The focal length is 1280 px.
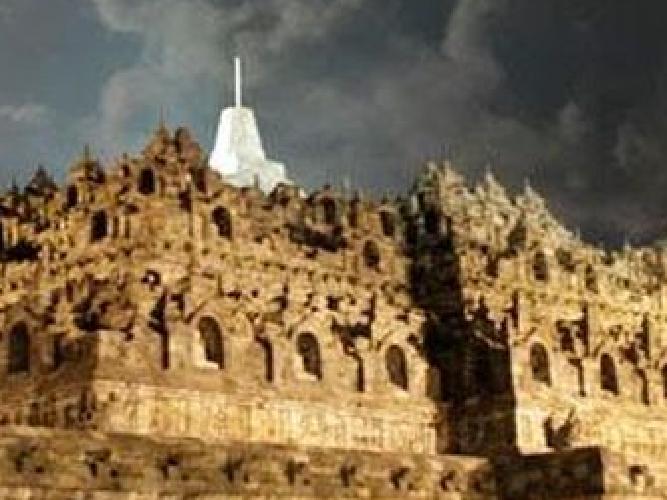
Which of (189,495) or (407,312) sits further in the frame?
(407,312)

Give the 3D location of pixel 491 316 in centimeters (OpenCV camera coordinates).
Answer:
(592, 253, 4884)

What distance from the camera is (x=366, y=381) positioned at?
39.3 metres

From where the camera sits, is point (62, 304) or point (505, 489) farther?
point (62, 304)

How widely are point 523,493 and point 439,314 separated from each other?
19.5 m

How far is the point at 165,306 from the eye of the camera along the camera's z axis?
34.9 metres

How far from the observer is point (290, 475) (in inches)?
1030

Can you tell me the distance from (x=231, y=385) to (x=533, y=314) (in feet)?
68.9

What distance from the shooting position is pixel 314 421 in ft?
121

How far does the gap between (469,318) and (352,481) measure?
21058 millimetres

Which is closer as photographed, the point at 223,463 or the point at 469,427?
the point at 223,463

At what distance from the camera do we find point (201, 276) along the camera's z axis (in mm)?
40357

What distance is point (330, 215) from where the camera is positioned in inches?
2043

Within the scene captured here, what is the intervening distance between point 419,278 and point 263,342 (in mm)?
15248

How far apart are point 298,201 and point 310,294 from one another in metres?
6.97

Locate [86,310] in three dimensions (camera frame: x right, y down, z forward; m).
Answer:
(-7.01, 1.71, 35.77)

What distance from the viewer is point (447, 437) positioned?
40836 millimetres

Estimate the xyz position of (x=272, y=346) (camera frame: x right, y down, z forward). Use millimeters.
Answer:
(-1741, 2774, 36719)

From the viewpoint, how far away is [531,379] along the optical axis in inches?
1635

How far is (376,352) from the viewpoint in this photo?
40320 millimetres

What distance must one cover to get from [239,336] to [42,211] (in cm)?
1312

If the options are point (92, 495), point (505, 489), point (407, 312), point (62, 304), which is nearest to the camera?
point (92, 495)

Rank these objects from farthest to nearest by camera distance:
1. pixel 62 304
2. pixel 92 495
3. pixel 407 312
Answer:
pixel 407 312 > pixel 62 304 > pixel 92 495
